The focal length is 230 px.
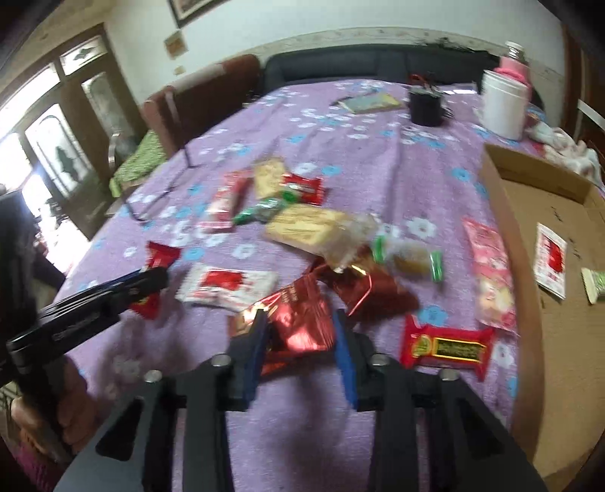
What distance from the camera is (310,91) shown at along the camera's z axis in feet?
1.638

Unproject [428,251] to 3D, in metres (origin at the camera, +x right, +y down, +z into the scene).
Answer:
(0.085, -0.002, 0.139)

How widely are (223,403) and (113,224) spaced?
391 mm

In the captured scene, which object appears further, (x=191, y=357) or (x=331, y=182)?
(x=331, y=182)

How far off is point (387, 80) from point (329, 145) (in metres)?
1.165

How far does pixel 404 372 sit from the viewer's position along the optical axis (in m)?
0.067

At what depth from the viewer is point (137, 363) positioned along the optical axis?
5.69 inches

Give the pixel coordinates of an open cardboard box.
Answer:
(567,340)

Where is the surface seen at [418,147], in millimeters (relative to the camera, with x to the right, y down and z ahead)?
(145, -132, 239)

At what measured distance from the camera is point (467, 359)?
0.094 metres

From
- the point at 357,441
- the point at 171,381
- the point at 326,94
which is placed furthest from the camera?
the point at 326,94

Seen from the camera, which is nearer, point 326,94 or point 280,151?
point 280,151

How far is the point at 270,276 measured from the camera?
0.556 ft

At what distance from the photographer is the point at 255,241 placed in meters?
0.201

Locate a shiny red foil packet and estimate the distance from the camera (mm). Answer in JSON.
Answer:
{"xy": [302, 322], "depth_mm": 115}

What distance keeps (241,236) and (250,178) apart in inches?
3.79

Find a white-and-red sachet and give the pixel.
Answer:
(550,260)

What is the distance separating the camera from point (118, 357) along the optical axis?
0.493ft

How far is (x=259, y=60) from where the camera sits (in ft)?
4.458

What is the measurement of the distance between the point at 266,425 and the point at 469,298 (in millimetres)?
153
